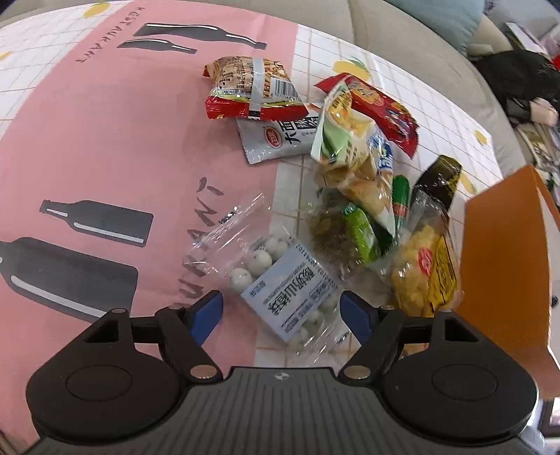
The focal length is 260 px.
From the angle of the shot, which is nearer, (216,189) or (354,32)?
(216,189)

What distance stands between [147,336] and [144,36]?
13.56 inches

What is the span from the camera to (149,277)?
15.6 centimetres

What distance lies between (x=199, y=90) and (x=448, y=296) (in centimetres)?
29.9

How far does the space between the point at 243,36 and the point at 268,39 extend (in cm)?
3.6

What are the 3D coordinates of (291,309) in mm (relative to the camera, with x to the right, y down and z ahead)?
(6, 48, 162)

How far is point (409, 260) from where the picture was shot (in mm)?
167

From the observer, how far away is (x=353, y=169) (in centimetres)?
17.0

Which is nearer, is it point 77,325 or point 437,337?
point 437,337

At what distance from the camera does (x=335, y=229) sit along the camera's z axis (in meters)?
0.179

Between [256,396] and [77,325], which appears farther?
[77,325]

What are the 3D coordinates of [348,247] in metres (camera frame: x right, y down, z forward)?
(0.046, 0.010, 0.179)

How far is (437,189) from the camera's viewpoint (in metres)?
0.226

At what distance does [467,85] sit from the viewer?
50.1 centimetres

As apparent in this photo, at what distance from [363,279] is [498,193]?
0.719 feet

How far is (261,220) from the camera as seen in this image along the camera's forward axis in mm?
195

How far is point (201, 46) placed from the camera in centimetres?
24.2

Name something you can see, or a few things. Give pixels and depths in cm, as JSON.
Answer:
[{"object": "open orange box", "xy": [504, 266], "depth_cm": 18.6}, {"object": "red noodle packet", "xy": [248, 89], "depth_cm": 17.8}, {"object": "yellow waffle bag", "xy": [425, 272], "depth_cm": 16.8}]
